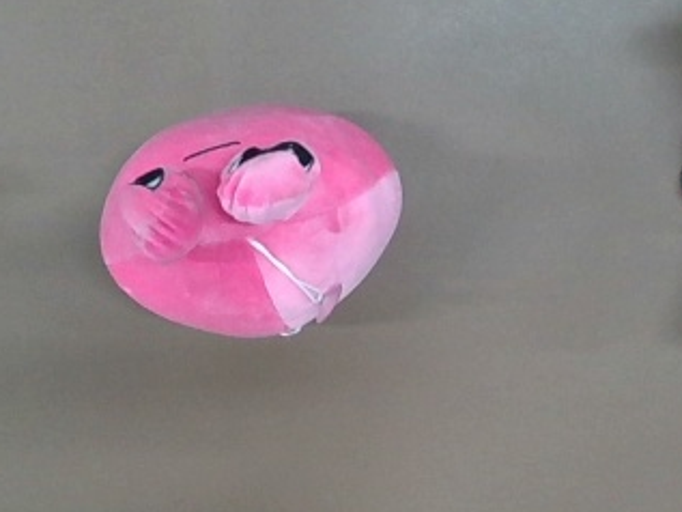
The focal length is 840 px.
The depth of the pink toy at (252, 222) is 428 millimetres.
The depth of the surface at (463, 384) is 630 millimetres.
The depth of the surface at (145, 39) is 593 millimetres.
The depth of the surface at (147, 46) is 594 millimetres.
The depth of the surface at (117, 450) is 657 millimetres.
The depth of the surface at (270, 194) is 419 millimetres.
